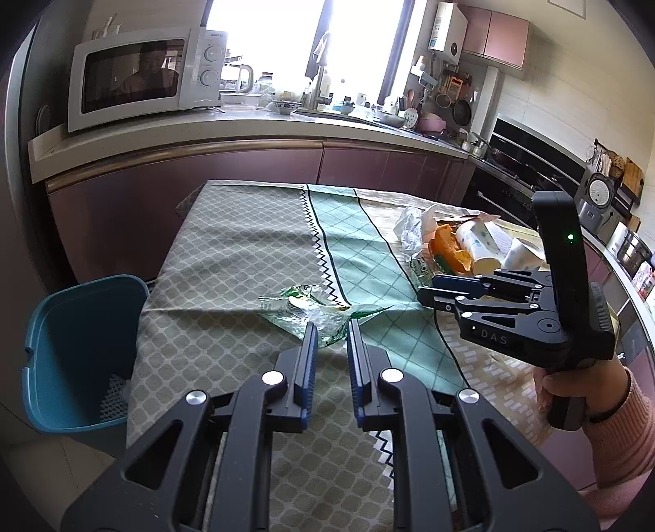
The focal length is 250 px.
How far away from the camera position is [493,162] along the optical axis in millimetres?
1514

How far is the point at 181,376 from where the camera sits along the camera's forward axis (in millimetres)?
129

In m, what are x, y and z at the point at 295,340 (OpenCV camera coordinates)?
(-0.024, 0.055, 0.175)

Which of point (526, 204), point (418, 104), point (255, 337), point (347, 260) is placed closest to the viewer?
point (255, 337)

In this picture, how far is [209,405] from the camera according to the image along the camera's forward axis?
0.213ft

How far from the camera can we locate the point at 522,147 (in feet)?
4.769

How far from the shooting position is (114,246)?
403mm

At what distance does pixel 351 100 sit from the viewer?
4.127 ft

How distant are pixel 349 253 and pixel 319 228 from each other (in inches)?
1.99

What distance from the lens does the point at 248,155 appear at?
1.740 feet

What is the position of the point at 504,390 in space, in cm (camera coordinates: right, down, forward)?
(15.7, 11.3, 16.5)

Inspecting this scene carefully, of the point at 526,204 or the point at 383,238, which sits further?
the point at 526,204

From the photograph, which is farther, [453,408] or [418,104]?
[418,104]

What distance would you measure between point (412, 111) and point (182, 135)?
1.711 m

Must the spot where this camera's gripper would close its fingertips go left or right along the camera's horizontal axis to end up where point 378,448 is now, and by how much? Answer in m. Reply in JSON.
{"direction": "right", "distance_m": 0.030}

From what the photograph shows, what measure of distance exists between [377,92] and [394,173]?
42.13 inches

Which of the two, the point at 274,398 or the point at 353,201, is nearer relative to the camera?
the point at 274,398

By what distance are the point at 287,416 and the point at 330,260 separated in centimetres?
20.4

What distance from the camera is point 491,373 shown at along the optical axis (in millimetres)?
182

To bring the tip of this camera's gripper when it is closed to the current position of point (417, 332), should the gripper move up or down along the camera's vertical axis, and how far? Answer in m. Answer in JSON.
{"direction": "down", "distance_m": 0.024}

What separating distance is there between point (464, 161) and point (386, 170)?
100.0cm

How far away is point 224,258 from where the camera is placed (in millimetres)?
226

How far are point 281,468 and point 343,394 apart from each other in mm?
64

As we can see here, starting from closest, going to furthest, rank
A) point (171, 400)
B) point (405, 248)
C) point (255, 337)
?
point (171, 400), point (255, 337), point (405, 248)

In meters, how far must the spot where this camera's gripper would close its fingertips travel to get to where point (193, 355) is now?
0.095

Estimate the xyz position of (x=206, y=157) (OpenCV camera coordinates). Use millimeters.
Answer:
(-265, -229, 460)

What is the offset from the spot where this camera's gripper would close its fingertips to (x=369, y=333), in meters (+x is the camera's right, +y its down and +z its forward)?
(0.032, 0.020, 0.065)
